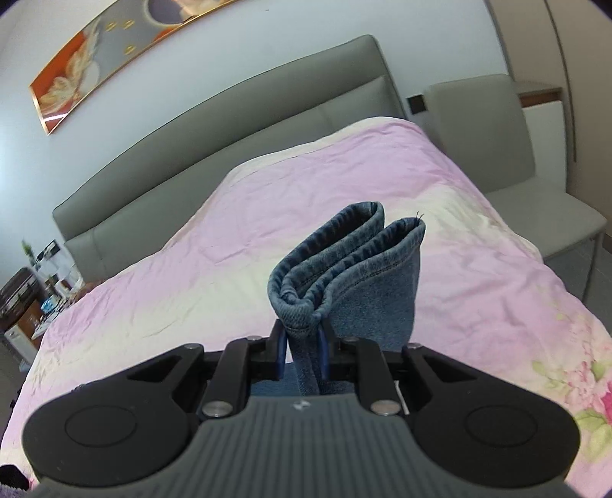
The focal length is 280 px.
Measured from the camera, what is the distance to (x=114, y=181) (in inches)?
45.68

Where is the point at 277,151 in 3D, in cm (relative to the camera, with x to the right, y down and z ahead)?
(-11.1, -41.6, 106.0)

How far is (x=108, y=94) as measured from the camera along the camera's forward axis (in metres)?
1.067

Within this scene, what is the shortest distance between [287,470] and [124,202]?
1500mm

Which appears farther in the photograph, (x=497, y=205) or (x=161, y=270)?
(x=161, y=270)

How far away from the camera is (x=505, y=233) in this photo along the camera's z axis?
482 millimetres

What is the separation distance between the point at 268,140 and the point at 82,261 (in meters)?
1.282

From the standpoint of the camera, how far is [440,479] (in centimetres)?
3.4

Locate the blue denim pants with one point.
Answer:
(344, 264)

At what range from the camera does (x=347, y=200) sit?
70.7 cm

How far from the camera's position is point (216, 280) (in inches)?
28.00

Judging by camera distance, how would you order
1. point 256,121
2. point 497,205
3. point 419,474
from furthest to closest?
point 256,121 > point 497,205 > point 419,474

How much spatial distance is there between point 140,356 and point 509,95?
1.379 meters

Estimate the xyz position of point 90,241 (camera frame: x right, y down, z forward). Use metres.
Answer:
(-1.188, -0.090, 1.257)

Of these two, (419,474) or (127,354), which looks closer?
(419,474)

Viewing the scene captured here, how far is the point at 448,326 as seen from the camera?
35.6cm

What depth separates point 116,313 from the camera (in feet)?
2.636

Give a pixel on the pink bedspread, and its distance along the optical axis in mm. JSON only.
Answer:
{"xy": [191, 268], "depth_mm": 824}

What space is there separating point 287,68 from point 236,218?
68.3cm
